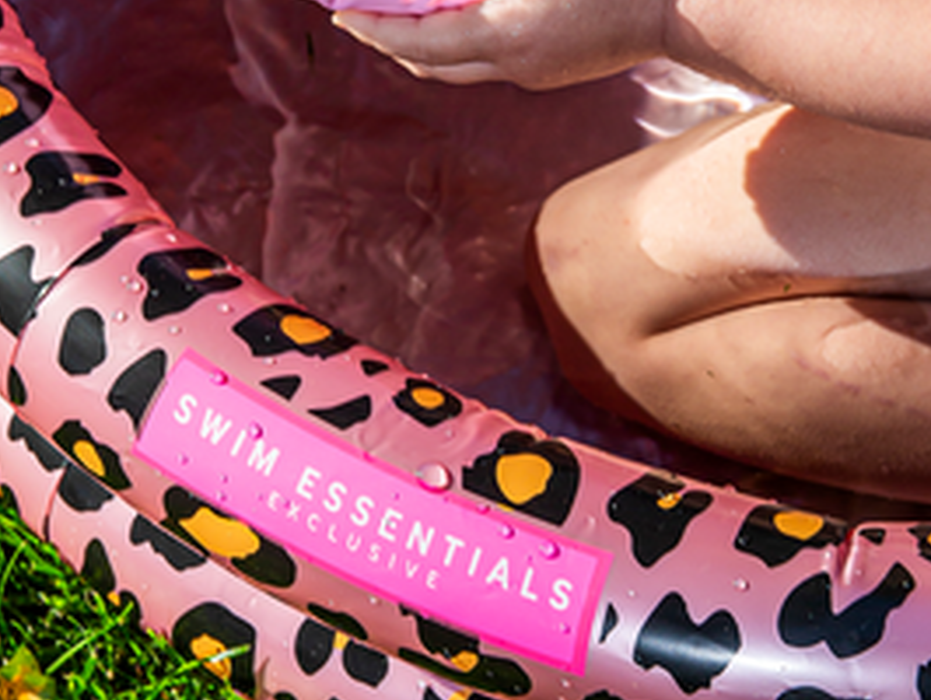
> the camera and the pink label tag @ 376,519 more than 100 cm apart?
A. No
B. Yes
A
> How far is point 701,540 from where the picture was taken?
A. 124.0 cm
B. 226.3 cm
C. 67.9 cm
C
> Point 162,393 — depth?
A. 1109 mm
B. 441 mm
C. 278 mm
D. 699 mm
D
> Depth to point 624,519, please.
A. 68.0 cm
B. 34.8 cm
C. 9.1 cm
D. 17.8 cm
A
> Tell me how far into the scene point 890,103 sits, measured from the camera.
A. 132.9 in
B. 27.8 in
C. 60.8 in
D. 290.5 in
B
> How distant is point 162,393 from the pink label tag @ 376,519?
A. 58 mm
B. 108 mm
A
